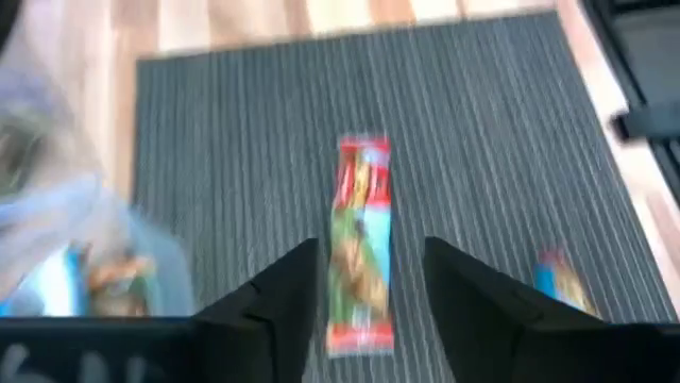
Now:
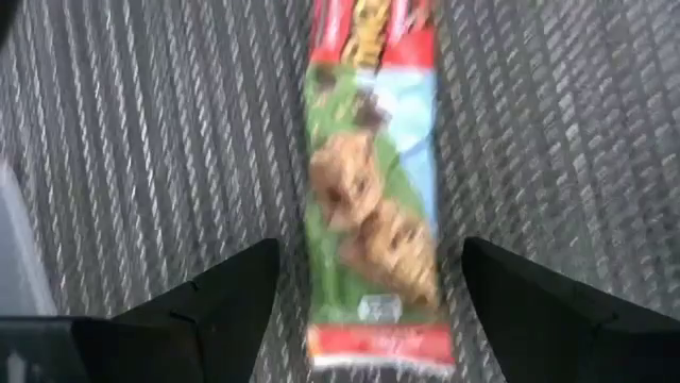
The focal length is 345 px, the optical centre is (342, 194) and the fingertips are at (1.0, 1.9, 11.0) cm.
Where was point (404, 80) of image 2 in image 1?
[376, 215]
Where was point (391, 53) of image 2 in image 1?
[370, 204]
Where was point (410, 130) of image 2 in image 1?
[378, 236]
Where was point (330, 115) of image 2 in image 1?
[342, 231]
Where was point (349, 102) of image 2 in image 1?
[350, 226]
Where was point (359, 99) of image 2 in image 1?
[355, 224]
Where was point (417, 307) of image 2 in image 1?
[378, 317]
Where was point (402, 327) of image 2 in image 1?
[371, 329]
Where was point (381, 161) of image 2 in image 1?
[364, 249]
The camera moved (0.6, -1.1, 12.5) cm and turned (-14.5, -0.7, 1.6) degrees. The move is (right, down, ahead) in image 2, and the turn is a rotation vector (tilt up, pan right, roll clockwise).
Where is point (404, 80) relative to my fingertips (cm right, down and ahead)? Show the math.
Same point in image 1: (376, 215)
Lens distortion: small
With the camera's turn undone = (376, 215) rotated by (14.5, 0.7, -1.6) degrees = (380, 126)
Disparity in y = 126 - 80 = 46 px
Pixels from centre = 126 - 194 = -68 px
Depth = (focal length × move down - pixels from centre × move ahead) / disparity = (345 × (-1.1) - (-68) × 12.5) / 46 = (-379.5 - (-850)) / 46 = 470.5 / 46 = 10.2 cm
Right of the camera = (x - centre x) × depth / focal length = (404 - 342) × 10.2 / 345 = 1.8 cm
Down from the camera = (y - centre y) × depth / focal length = (80 - 194) × 10.2 / 345 = -3.4 cm
From the fingertips = (right, down, depth) - fingertips = (1.8, -3.4, 10.2) - (1.0, 1.9, 11.0) = (0.8, -5.3, -0.8) cm
Between the fingers? no
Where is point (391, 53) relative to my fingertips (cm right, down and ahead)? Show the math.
Same point in image 1: (370, 204)
Lens distortion: small
With the camera's turn undone = (370, 204) rotated by (14.5, 0.7, -1.6) degrees = (374, 114)
Disparity in y = 114 - 53 = 61 px
Pixels from centre = 114 - 194 = -80 px
Depth = (focal length × move down - pixels from centre × move ahead) / disparity = (345 × (-1.1) - (-80) × 12.5) / 61 = (-379.5 - (-1000)) / 61 = 620.5 / 61 = 10.2 cm
Right of the camera = (x - centre x) × depth / focal length = (391 - 342) × 10.2 / 345 = 1.4 cm
Down from the camera = (y - centre y) × depth / focal length = (53 - 194) × 10.2 / 345 = -4.2 cm
From the fingertips = (right, down, depth) - fingertips = (1.4, -4.2, 10.2) - (1.0, 1.9, 11.0) = (0.4, -6.1, -0.8) cm
Between the fingers? no
